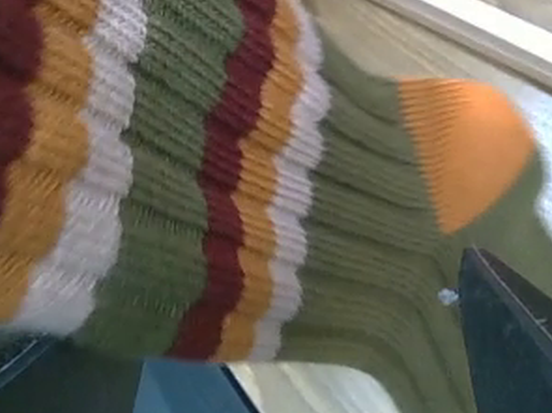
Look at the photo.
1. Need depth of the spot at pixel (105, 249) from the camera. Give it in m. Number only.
0.112
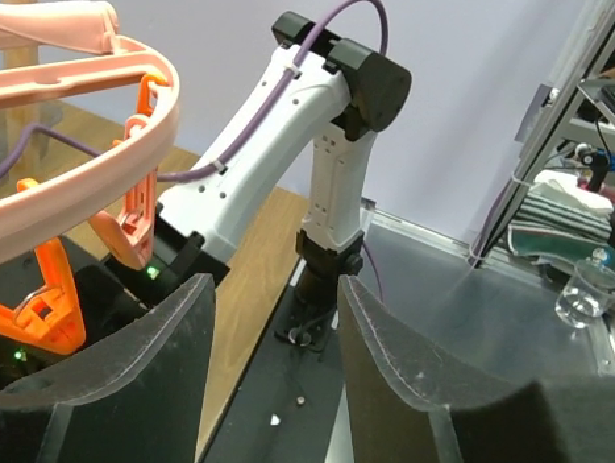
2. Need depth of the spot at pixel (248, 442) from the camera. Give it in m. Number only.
0.570
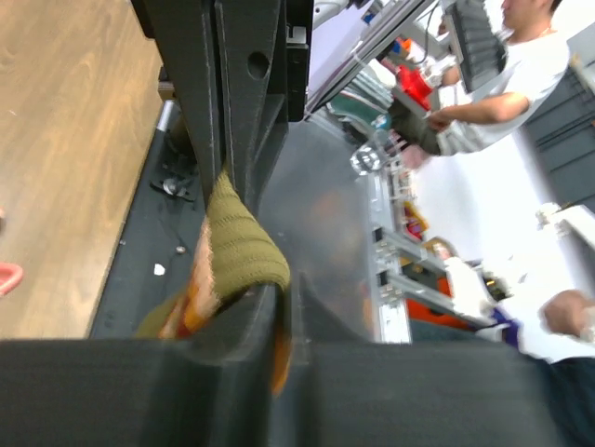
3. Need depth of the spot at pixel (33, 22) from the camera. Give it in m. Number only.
0.507
